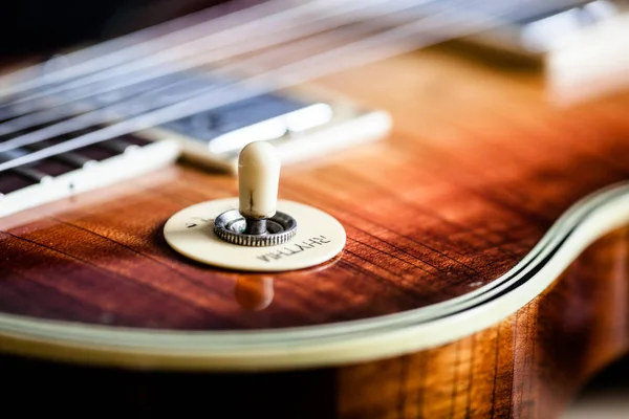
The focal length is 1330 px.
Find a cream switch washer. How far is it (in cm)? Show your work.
Pixel: (245, 258)
Endpoints: (164, 235), (344, 243)
Span in the image = sqrt((344 - 164)^2 + (243 - 235)^2) = 180 px
Actual span ≈ 3.5 cm
Distance = focal length * actual span / span in the image = 1330 * 3.5 / 180 = 25.9 cm
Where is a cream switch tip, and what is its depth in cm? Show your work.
Pixel: (258, 179)
Endpoints: (257, 217), (260, 141)
Span in the image = sqrt((260 - 257)^2 + (217 - 141)^2) = 76 px
Actual span ≈ 1.4 cm
Distance = focal length * actual span / span in the image = 1330 * 1.4 / 76 = 24.5 cm
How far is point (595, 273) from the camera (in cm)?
30.3
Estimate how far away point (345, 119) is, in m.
0.329
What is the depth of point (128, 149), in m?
0.298
